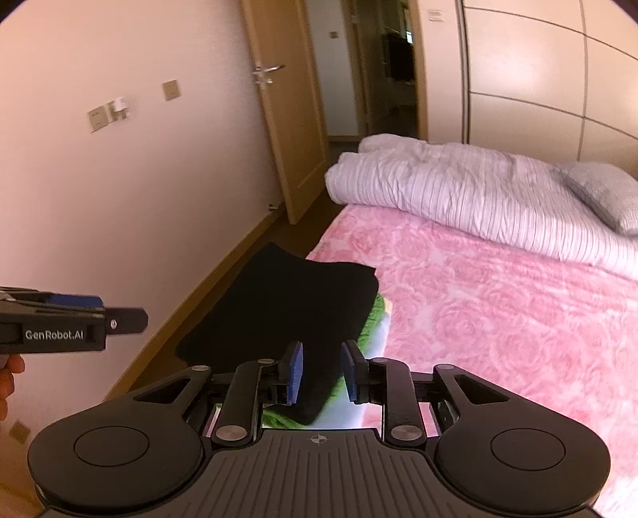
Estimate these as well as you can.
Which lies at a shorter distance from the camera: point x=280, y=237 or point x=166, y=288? point x=166, y=288
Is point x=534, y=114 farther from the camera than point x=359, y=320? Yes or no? yes
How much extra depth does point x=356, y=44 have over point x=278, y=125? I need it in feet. Roughly 3.5 feet farther from the camera.
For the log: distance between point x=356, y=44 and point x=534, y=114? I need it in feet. About 7.6 feet apart.
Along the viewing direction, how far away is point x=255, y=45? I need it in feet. It's roughly 4.2 feet from the lens.
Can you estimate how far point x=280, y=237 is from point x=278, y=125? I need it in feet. Straight line: 2.4 feet.
